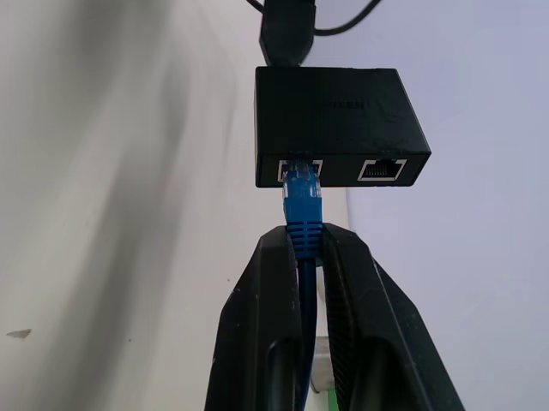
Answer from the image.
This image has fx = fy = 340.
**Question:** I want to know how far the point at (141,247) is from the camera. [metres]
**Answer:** 0.176 m

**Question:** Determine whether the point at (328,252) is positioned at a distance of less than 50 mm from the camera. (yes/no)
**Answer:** no

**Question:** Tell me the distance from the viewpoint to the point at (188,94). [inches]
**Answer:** 10.2 in

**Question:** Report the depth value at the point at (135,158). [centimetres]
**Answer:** 18.7 cm

